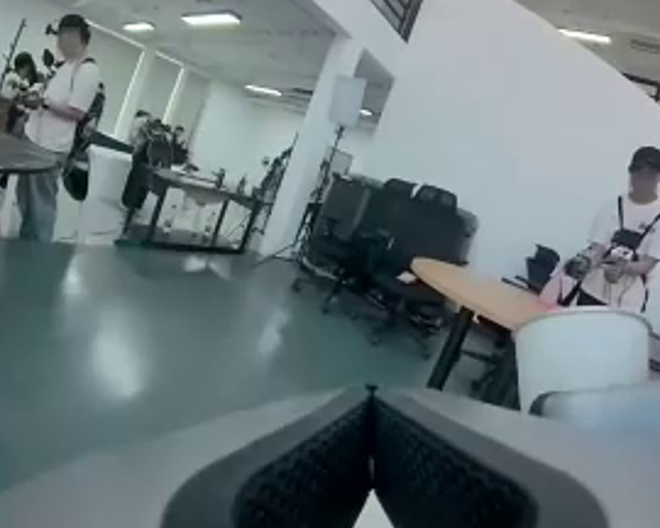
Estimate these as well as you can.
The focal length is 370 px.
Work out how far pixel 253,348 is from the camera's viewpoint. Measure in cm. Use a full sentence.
The estimated depth of pixel 253,348 from the camera is 189.2 cm.
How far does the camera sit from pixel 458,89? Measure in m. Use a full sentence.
Measured from the camera, pixel 458,89 is 3.350 m away.
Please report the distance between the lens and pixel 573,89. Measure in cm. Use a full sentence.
The range from the camera to pixel 573,89 is 273.0 cm.
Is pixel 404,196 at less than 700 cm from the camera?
Yes.
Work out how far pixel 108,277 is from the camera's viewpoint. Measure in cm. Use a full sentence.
The depth of pixel 108,277 is 197.4 cm.
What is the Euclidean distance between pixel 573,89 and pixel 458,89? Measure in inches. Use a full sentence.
The actual distance between pixel 573,89 and pixel 458,89 is close to 45.0 in.
